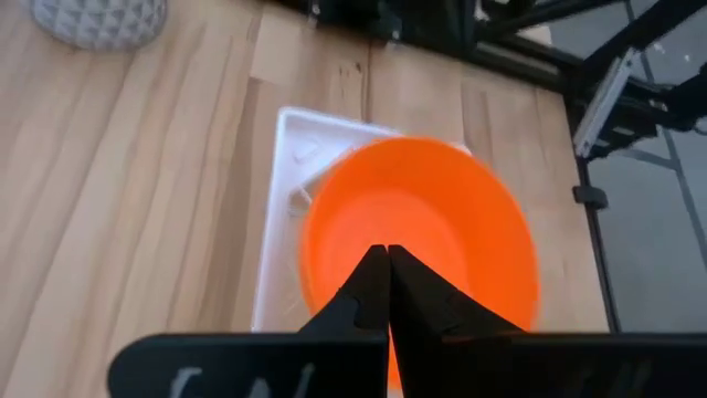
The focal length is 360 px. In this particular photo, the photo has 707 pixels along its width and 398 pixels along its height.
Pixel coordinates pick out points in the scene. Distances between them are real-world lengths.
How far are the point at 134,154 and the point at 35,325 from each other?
6.20 inches

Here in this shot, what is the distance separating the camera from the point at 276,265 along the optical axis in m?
0.20

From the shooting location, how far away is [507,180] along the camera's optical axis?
0.47 metres

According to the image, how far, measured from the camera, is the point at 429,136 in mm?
457

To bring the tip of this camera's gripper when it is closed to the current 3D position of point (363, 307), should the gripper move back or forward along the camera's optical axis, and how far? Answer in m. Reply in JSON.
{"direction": "back", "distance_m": 0.043}

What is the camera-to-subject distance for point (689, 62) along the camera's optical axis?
2566mm

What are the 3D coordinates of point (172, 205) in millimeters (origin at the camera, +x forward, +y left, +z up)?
(330, 170, -2)

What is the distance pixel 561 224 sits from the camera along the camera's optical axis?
478 mm

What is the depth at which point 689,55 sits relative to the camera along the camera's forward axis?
8.531 feet

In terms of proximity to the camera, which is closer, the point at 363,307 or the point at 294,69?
the point at 363,307

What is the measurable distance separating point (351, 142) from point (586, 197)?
1.384ft

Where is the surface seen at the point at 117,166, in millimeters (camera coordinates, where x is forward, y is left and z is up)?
(326, 220, 33)

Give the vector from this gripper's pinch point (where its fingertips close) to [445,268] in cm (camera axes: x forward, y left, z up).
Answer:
(6.6, -3.4, -1.3)

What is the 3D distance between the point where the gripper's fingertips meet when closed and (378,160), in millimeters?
64

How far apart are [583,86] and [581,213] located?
0.676ft

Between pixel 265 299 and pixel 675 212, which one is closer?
pixel 265 299

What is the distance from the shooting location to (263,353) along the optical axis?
34 millimetres

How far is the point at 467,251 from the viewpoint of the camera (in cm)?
18.0

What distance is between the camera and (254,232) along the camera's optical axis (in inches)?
13.59

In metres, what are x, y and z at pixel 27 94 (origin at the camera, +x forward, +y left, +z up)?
(0.323, 0.300, 0.098)

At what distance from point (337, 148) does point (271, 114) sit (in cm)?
18.9

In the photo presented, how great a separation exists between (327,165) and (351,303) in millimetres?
170

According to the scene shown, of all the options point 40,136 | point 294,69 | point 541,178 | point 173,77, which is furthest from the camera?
point 541,178

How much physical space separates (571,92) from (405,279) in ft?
2.03

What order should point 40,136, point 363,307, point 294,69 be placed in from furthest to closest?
point 294,69
point 40,136
point 363,307

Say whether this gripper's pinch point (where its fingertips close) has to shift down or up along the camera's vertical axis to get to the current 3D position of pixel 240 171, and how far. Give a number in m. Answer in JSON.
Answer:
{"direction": "up", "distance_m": 0.050}

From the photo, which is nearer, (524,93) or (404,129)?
(404,129)
